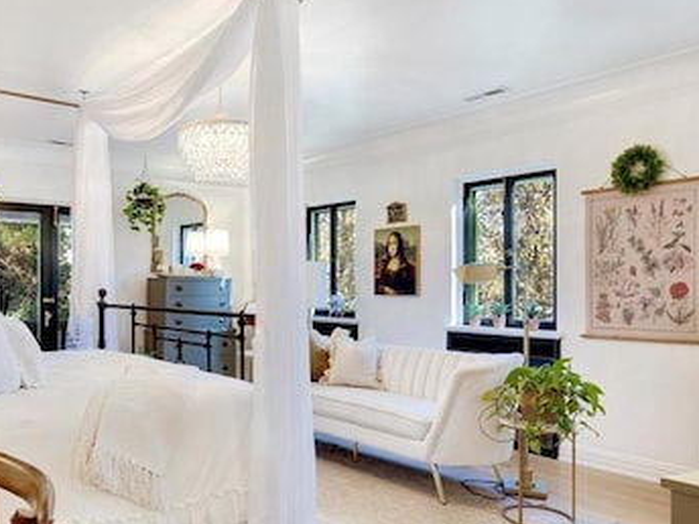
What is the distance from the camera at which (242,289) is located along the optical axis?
7487mm

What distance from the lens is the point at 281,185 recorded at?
252cm

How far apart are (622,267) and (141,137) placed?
3365 millimetres

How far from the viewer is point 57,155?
19.2ft

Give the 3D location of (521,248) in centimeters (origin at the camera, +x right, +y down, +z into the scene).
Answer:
(137, -10, 535)

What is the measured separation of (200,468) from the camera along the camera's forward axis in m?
2.38

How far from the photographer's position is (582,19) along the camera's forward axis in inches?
140

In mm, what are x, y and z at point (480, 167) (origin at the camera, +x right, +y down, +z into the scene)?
(1057, -791, 5429)

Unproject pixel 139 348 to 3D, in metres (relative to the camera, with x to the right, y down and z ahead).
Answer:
(-2.24, 0.92, 6.21)

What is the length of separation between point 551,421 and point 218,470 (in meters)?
1.92

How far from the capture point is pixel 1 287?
5505 mm

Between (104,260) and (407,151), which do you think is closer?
(104,260)

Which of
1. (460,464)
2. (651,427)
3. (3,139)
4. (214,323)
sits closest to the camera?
(460,464)

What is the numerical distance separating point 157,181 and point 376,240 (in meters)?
2.59

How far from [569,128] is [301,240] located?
3072mm

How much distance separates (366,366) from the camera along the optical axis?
4.58 metres

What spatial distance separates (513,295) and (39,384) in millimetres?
3877

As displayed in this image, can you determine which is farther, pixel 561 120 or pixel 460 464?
pixel 561 120

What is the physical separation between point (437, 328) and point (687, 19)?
2917mm

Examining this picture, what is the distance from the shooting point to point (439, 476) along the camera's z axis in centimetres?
393

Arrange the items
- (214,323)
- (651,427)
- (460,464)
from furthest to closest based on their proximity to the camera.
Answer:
(214,323) → (651,427) → (460,464)

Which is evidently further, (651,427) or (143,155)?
(143,155)

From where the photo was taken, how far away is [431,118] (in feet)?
18.1
